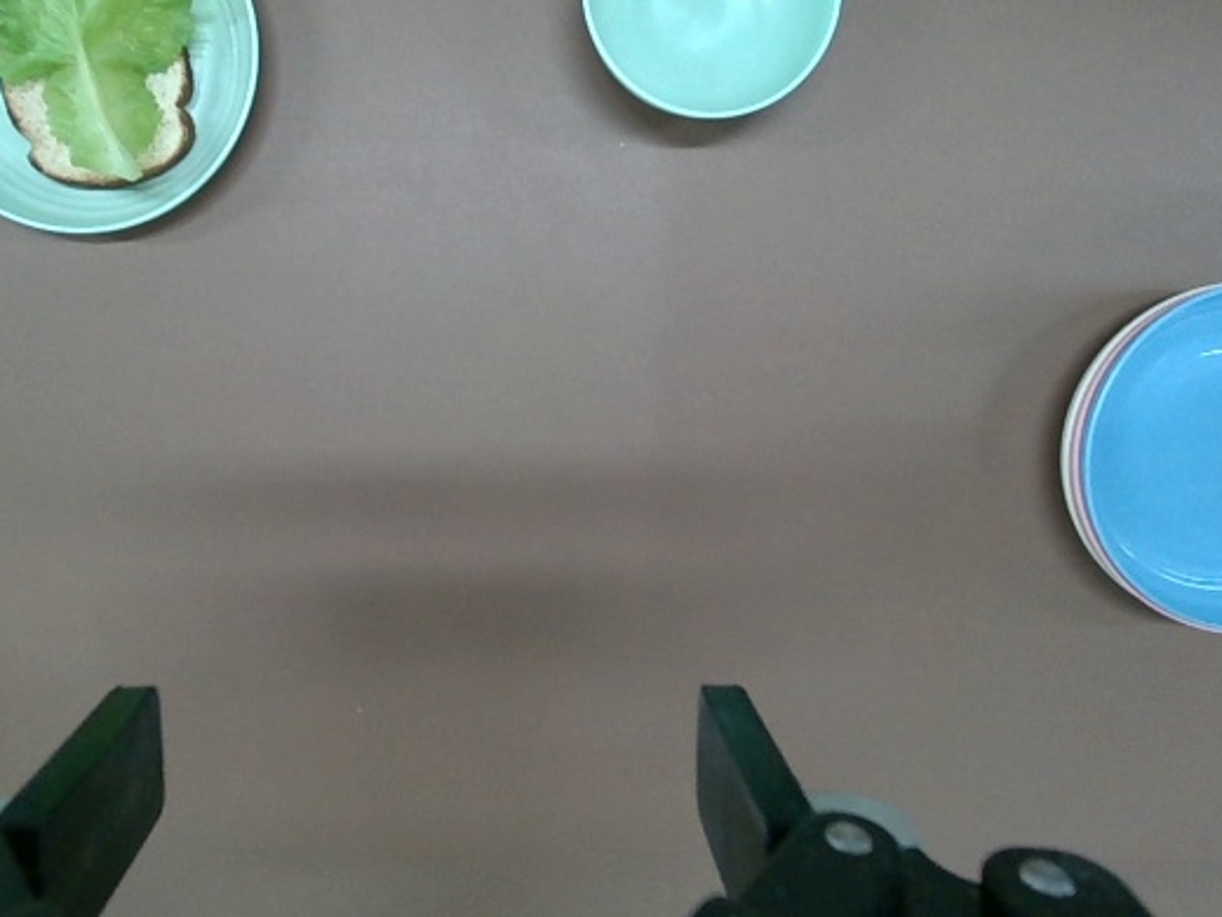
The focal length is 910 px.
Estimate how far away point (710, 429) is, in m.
0.532
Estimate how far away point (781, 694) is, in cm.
54.3
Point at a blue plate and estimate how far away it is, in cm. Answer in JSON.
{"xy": [1157, 433], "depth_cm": 52.5}
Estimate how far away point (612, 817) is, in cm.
54.7
